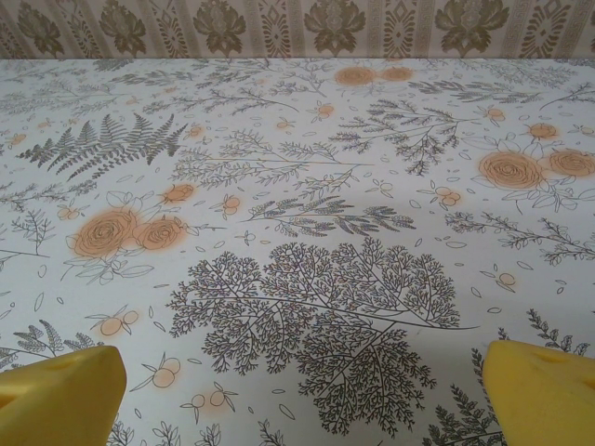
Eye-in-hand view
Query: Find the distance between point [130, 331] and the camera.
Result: Approx. 19.6 cm.
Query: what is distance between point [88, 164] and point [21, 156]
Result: Approx. 7.8 cm.
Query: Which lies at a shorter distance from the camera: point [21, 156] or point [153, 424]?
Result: Point [153, 424].
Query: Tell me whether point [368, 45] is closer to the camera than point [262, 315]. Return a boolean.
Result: False
